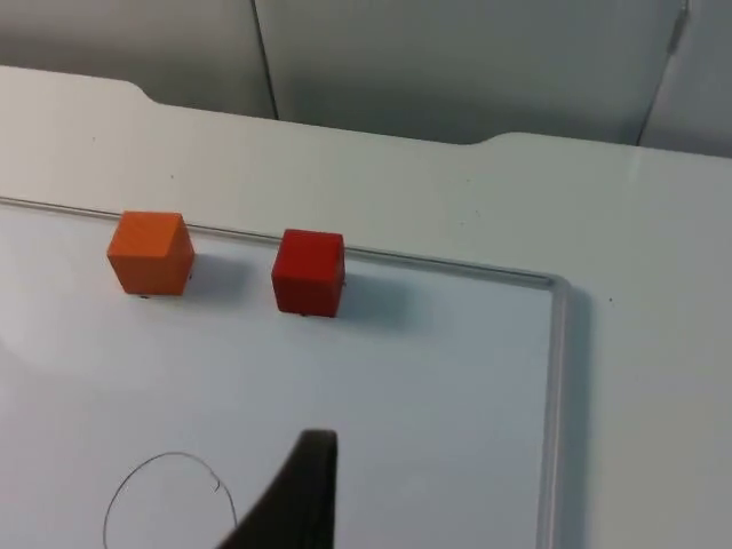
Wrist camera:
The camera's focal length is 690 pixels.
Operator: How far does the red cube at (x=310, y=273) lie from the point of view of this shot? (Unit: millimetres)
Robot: about 535 mm
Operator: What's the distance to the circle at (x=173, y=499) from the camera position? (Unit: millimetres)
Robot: about 491 mm
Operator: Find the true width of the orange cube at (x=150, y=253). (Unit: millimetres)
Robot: about 74 mm
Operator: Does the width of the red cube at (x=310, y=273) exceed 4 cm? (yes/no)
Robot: yes
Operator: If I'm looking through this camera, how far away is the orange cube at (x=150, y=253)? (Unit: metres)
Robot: about 0.554 m
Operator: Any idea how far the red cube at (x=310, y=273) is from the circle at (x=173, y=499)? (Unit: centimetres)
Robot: about 18.9 cm
